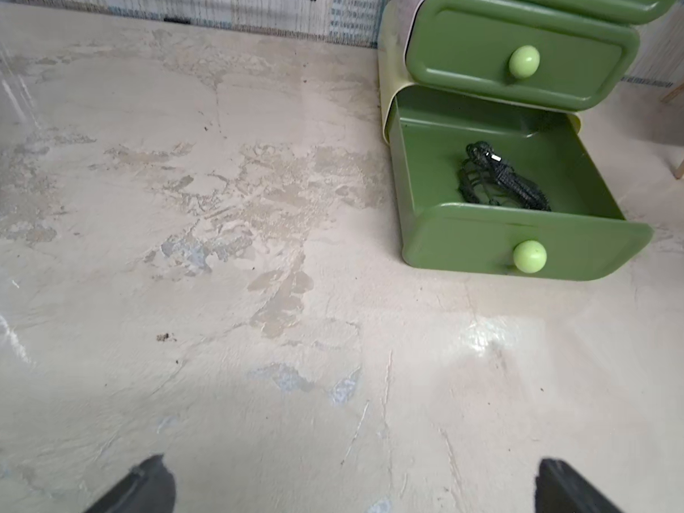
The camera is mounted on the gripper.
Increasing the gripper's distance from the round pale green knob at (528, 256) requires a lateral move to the left.
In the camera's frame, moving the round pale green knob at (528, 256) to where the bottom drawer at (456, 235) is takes 5.6 centimetres to the left, 1.5 centimetres up and 0.3 centimetres back.
